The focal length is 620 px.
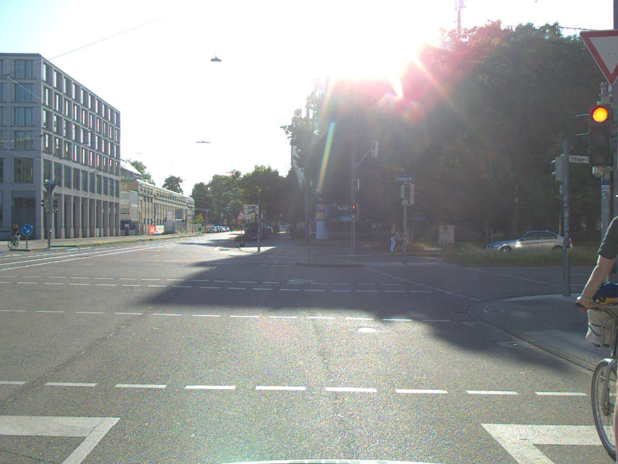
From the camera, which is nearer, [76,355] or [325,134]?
[76,355]

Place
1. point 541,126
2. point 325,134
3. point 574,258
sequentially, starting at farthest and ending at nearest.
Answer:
point 325,134
point 541,126
point 574,258

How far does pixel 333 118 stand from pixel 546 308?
44.9 meters

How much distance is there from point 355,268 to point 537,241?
14.1m

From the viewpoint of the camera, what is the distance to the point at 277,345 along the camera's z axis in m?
8.58

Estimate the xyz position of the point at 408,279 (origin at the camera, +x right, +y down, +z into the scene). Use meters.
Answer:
(3.09, 1.41, 19.49)

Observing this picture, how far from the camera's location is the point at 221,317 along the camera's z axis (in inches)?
439

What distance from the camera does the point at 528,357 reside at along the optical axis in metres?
8.07

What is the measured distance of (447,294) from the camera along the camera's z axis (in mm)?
15636

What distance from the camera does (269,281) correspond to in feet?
60.7

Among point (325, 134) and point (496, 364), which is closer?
point (496, 364)

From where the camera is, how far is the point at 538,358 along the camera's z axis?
803cm

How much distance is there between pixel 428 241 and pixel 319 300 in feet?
119

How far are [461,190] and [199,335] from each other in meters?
37.0

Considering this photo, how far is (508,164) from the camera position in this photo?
43698mm

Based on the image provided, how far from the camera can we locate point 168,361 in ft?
24.2

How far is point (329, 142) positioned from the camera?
49.2 metres

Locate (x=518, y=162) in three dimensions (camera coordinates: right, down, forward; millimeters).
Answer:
(16102, -5084, 48096)

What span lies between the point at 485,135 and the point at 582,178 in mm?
7048

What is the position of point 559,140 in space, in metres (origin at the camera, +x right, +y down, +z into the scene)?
(16.46, -5.70, 41.02)

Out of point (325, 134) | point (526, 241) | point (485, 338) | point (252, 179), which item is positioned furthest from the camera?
point (252, 179)

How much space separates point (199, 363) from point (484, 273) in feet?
52.4

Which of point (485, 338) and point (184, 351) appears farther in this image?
point (485, 338)
